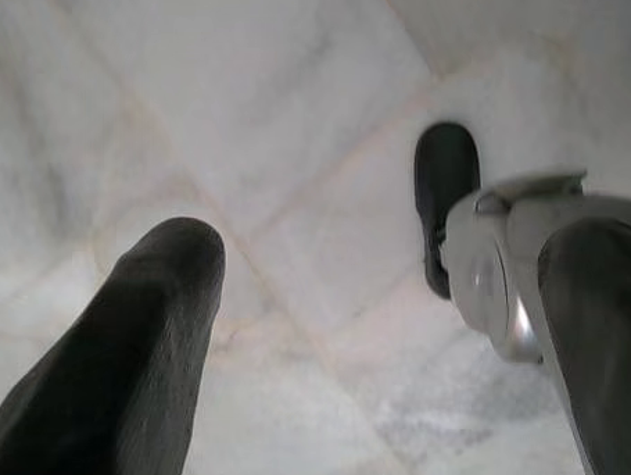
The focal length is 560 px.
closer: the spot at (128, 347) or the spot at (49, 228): the spot at (128, 347)
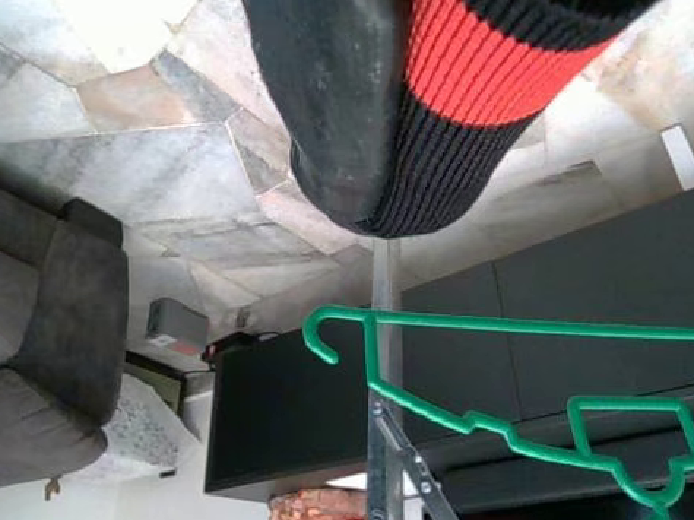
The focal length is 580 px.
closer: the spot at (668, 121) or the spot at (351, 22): the spot at (351, 22)
